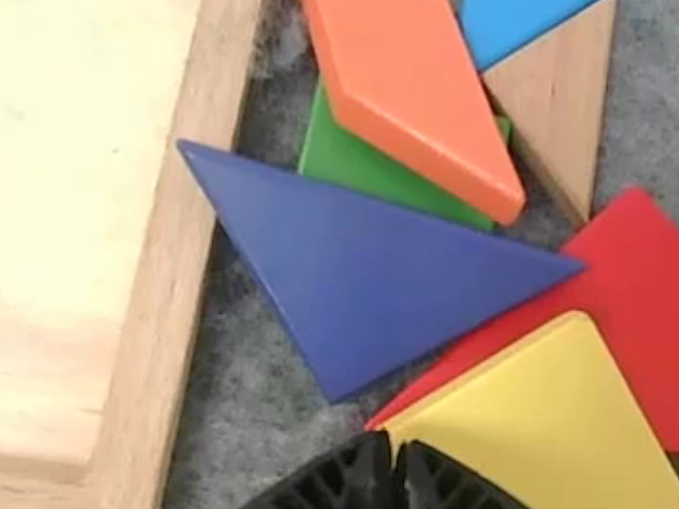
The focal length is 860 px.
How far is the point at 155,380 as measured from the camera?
0.134 meters

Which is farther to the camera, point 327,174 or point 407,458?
point 327,174

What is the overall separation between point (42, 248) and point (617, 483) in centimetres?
9.9

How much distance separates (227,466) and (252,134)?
5.8 cm

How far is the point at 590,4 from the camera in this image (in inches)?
6.53

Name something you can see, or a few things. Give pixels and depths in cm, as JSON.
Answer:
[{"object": "yellow triangle", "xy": [594, 479], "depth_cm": 13.2}]

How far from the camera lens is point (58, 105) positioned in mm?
152

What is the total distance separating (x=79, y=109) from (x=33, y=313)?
0.116ft

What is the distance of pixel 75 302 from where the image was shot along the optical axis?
0.144 m

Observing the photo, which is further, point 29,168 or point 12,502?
point 29,168

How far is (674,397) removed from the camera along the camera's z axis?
14.3cm

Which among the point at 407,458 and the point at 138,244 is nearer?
the point at 407,458

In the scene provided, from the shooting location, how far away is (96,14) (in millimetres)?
157

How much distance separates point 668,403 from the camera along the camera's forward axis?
142 mm

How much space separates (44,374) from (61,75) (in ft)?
0.166

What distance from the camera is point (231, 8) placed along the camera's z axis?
0.506 feet

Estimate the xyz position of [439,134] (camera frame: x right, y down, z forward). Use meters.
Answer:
(0.016, -0.019, 0.140)

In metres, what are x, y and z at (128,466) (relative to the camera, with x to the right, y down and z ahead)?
(-0.031, 0.031, 0.130)
